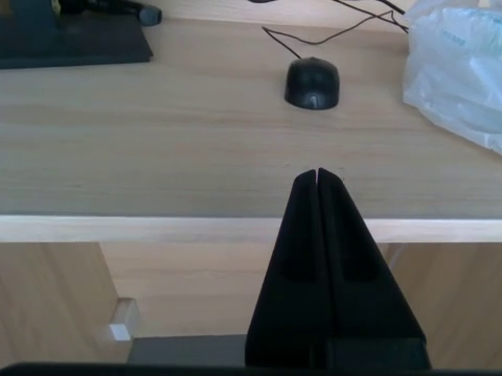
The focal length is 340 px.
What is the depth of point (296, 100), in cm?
32.4
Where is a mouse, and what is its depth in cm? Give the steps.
Location: (312, 78)
Edges: (287, 83), (339, 83)
Apparent size = 339 - 287 = 52 px
Physical size: about 5.0 cm
Distance from the camera = focal length * physical size / apparent size = 340 * 5.0 / 52 = 32.7 cm
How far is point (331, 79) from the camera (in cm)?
32.3
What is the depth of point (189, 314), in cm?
102.0
